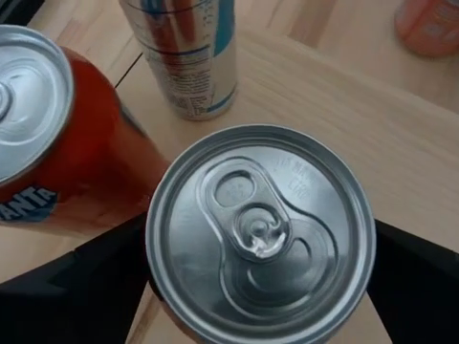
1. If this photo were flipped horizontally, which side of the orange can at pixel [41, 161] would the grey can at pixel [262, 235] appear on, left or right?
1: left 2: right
1: left
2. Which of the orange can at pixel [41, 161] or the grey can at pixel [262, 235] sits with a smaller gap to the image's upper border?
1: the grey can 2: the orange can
2: the orange can
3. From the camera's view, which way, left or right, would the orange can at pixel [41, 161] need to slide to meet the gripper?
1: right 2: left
1: right
